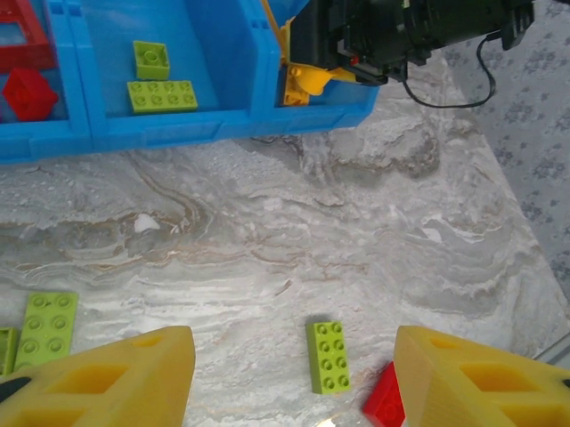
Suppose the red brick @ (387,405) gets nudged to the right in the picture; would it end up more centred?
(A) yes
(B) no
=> (B) no
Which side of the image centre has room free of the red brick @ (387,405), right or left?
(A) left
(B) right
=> (A) left
